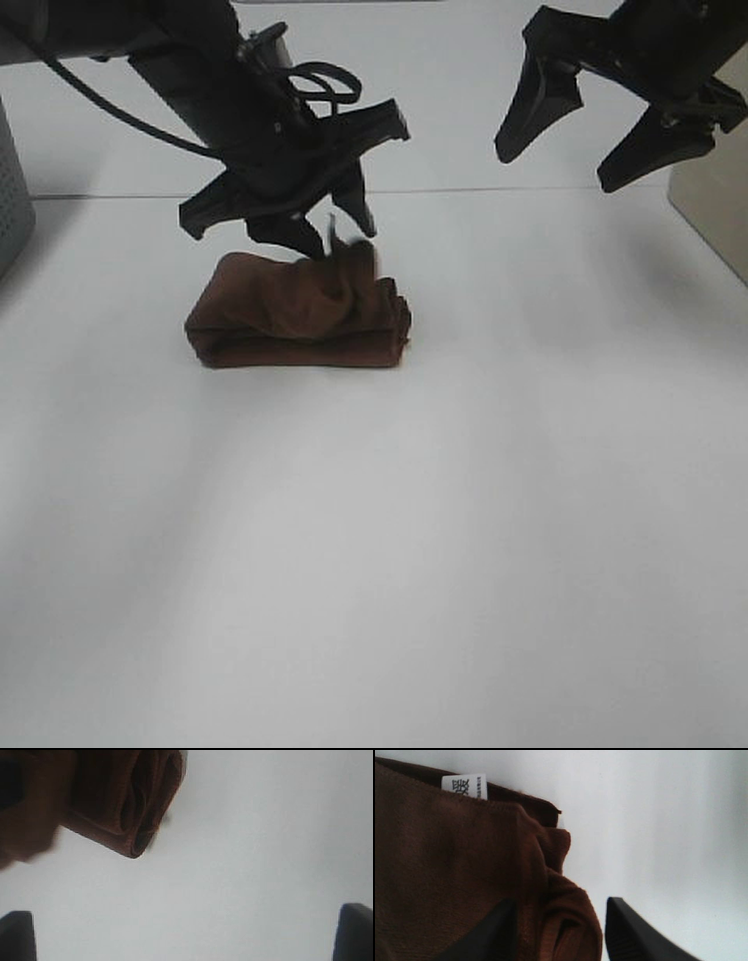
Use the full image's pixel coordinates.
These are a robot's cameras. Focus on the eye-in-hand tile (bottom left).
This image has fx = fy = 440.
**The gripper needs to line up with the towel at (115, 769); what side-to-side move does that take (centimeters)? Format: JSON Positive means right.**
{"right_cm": -3.7}

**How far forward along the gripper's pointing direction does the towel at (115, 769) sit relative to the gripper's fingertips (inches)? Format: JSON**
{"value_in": 6.5}

